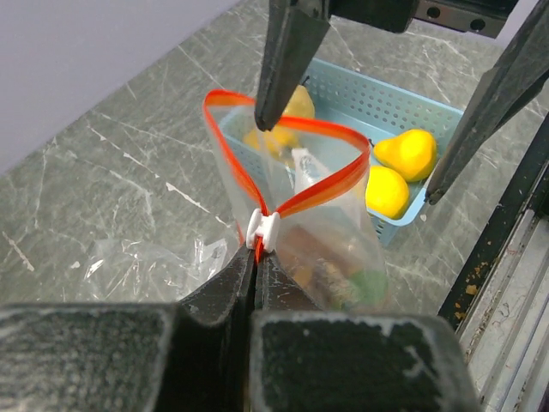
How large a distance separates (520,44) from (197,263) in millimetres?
425

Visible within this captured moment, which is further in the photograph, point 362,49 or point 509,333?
point 362,49

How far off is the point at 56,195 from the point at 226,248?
320mm

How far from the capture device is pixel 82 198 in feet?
1.80

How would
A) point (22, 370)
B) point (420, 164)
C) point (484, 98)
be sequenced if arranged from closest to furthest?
point (22, 370) → point (484, 98) → point (420, 164)

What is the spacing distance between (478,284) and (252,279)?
1.411 ft

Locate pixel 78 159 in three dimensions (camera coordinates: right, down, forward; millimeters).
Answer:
(-349, -88, 596)

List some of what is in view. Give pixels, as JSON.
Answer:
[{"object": "bag zipper", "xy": [325, 185]}]

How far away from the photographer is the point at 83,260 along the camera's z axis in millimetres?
488

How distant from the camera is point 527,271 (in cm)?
41.4

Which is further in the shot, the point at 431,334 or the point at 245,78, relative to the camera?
the point at 245,78

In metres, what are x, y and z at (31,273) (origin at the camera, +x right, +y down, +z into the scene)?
(-0.354, 0.095, 0.484)

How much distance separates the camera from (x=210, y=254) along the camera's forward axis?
0.47m

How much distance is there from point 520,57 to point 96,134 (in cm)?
67.0

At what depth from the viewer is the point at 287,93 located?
0.479ft

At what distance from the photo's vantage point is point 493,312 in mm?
394

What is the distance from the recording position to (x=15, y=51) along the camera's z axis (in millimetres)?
523

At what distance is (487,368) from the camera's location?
364 mm
